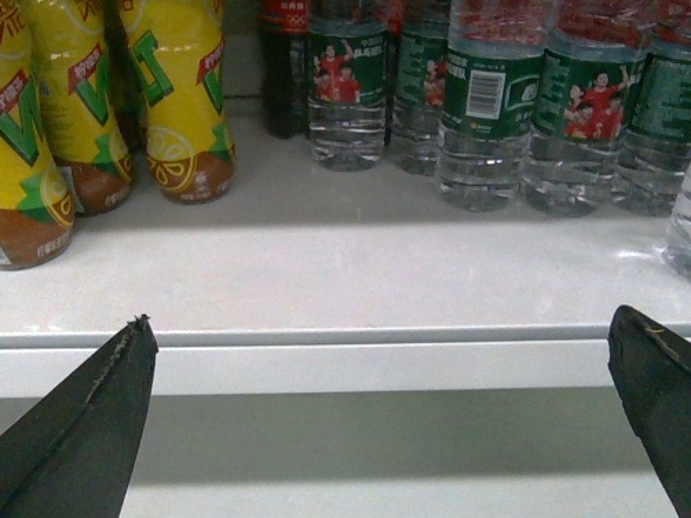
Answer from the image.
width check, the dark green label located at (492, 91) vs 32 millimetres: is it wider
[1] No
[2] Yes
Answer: [2] Yes
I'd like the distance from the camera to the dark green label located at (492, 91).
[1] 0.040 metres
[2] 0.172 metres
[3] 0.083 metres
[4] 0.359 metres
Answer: [4] 0.359 metres
